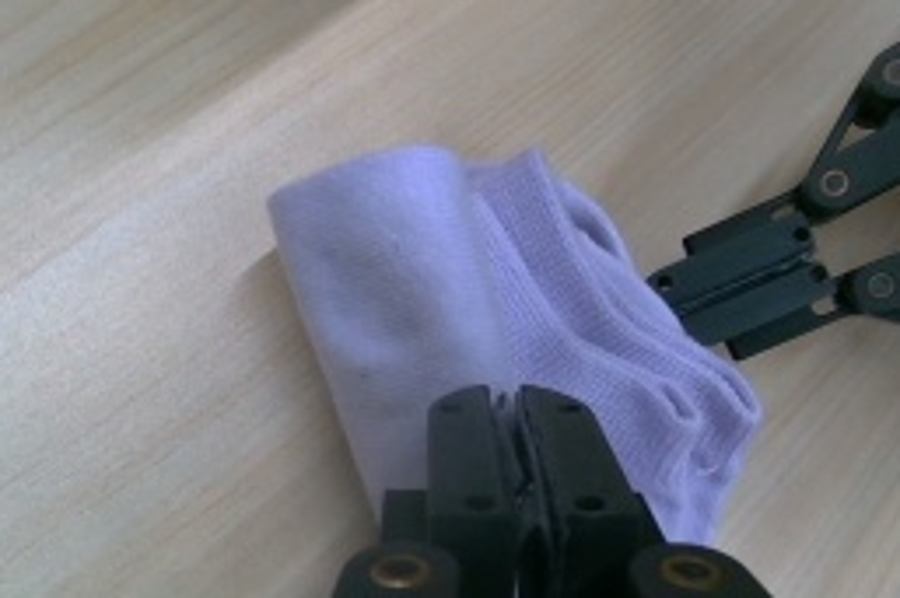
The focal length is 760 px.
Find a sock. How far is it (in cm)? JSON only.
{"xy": [442, 281], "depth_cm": 11.0}
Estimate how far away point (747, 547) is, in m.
0.18
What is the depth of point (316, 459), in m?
0.15
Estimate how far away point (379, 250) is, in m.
0.11
